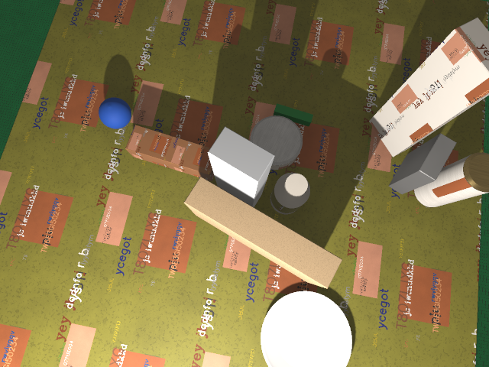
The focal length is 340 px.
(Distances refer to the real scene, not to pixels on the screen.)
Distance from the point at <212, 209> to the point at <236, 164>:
4 in
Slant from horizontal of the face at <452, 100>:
90 deg
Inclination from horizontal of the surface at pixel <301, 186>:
0 deg
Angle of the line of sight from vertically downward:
13 deg
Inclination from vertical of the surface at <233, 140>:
90 deg
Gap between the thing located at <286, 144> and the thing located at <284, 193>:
1 in
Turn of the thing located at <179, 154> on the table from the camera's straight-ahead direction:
76 deg
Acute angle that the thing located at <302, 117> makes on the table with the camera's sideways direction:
18 deg
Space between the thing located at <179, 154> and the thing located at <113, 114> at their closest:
1 in
